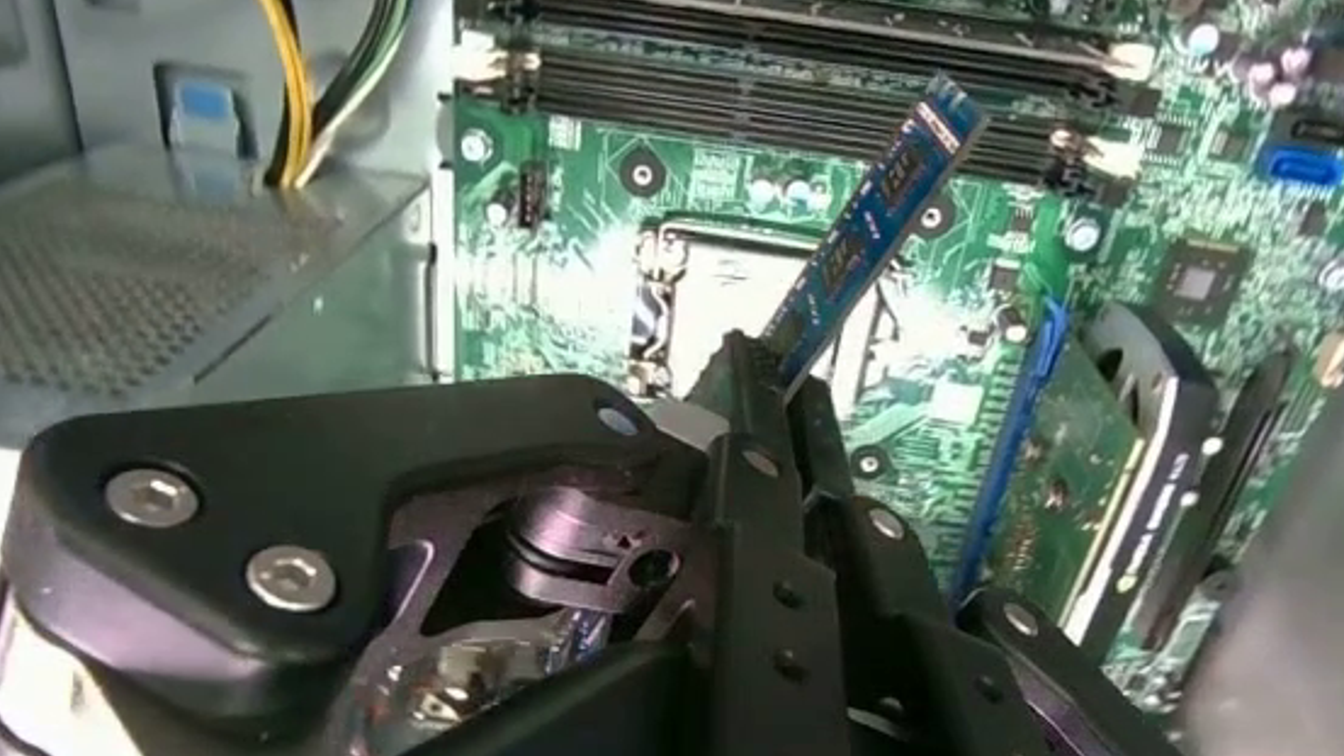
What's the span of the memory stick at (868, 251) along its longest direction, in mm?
50 millimeters.
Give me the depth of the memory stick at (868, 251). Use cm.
15.1 centimeters.
